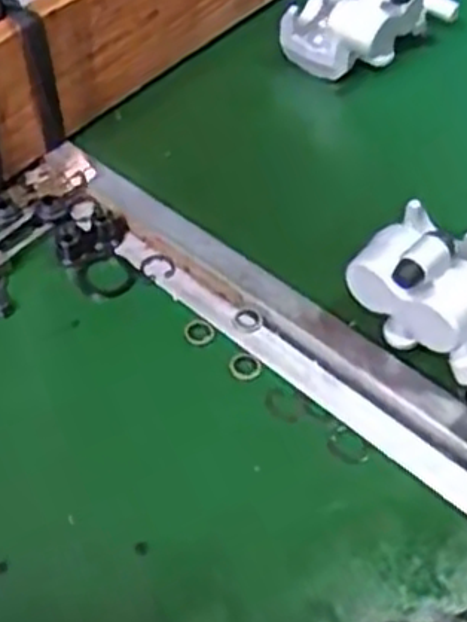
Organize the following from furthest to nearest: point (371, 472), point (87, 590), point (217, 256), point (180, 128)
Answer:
point (180, 128) → point (217, 256) → point (371, 472) → point (87, 590)

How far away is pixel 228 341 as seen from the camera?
0.482 m

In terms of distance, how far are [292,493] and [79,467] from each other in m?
0.098

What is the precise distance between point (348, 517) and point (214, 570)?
6.5cm

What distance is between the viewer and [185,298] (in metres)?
0.500

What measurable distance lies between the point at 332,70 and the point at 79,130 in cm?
17.1

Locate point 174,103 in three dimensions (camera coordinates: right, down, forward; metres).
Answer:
(-0.038, -0.137, 0.605)

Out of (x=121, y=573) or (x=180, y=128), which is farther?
(x=180, y=128)

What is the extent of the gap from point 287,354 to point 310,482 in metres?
0.069

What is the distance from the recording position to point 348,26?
58.3 centimetres

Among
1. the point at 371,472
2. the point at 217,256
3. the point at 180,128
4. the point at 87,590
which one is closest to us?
the point at 87,590

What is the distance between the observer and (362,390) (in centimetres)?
46.8

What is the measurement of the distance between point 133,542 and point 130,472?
0.114ft

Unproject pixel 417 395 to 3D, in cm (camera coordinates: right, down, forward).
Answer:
(8.6, 3.9, 45.9)

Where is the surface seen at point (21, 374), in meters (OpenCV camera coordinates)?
(-0.107, 0.032, 0.465)

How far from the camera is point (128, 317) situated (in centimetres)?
49.4

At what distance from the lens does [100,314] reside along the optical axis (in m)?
0.495

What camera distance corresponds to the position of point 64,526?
0.418m

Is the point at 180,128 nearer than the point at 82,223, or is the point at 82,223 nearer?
the point at 82,223

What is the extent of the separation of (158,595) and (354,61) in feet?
1.205

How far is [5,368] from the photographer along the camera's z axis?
1.529ft

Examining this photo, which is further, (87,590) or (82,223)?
(82,223)

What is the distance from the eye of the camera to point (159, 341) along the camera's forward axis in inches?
18.94
